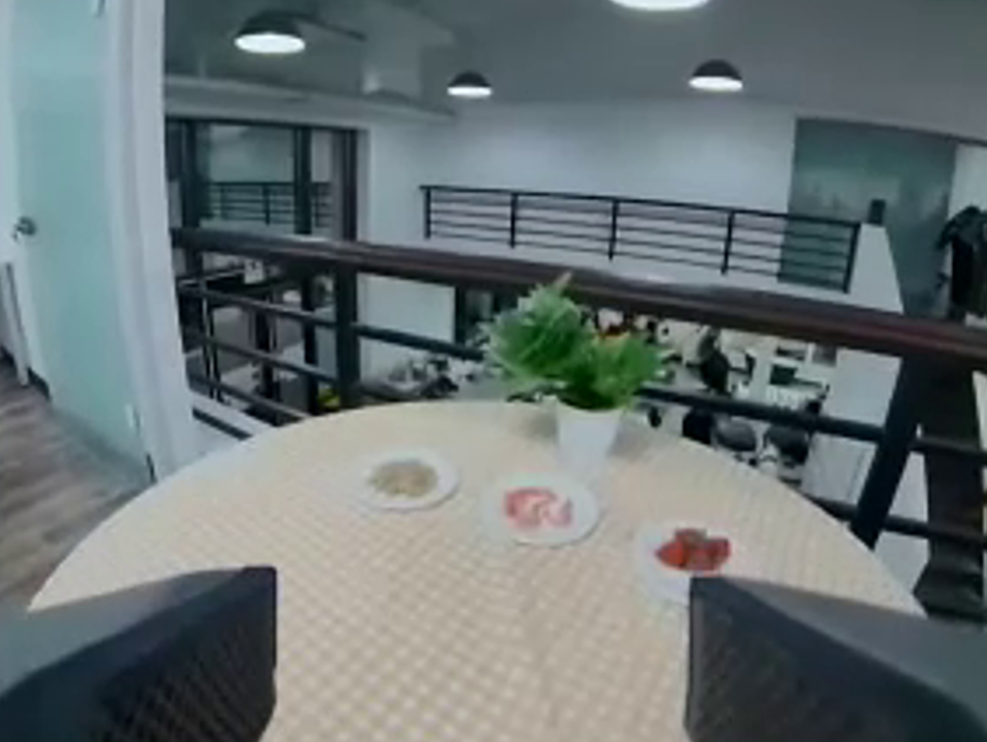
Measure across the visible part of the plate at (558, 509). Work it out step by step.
Real size ≈ 15.7 cm
Edge pixels: (484, 509), (600, 509)
Size in the image = 600 − 484 = 116 px
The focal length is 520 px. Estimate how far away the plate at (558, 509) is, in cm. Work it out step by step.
Depth = focal length × real size / size in the image = 520 × 15.7 / 116 = 70.4 cm
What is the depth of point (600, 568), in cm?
57.4
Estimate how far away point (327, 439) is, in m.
0.86
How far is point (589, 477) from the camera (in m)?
0.76
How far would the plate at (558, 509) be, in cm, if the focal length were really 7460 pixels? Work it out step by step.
Depth = focal length × real size / size in the image = 7460 × 15.7 / 116 = 1009.7 cm
